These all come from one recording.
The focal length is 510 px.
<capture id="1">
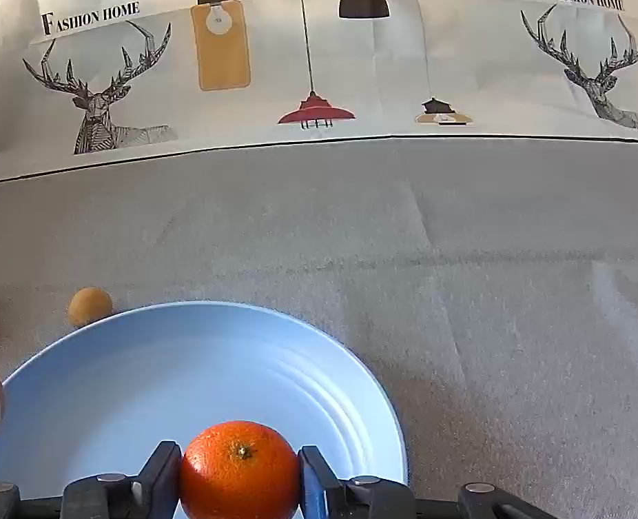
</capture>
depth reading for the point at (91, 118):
56.1 cm
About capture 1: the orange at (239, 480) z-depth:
11.5 cm
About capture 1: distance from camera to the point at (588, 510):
18.5 cm
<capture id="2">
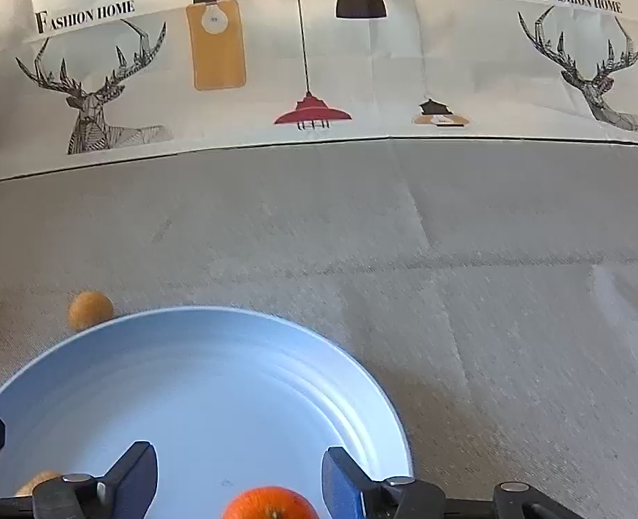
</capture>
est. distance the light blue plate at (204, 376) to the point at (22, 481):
10.4 cm
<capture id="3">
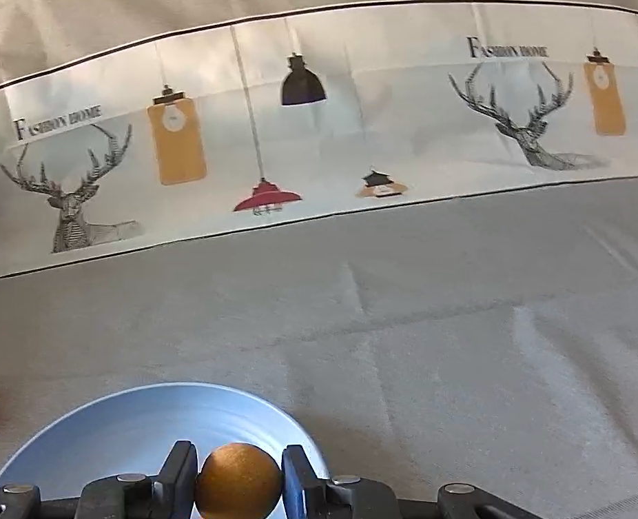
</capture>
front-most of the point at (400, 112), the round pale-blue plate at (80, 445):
the round pale-blue plate at (80, 445)
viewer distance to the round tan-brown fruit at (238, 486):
11.5 cm
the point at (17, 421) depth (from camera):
32.9 cm
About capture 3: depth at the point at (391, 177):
62.3 cm
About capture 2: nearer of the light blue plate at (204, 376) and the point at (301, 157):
the light blue plate at (204, 376)
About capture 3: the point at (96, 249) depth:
57.1 cm
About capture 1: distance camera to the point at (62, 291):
33.0 cm
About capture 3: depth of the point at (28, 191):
62.8 cm
